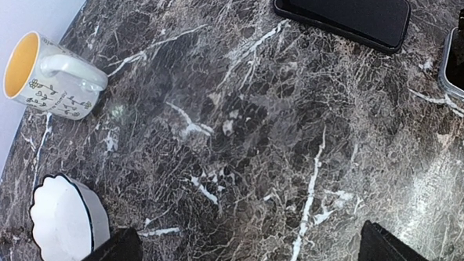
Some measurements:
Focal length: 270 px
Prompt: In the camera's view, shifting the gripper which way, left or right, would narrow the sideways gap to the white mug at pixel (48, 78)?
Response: Left.

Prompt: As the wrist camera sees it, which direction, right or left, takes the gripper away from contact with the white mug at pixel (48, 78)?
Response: Right.

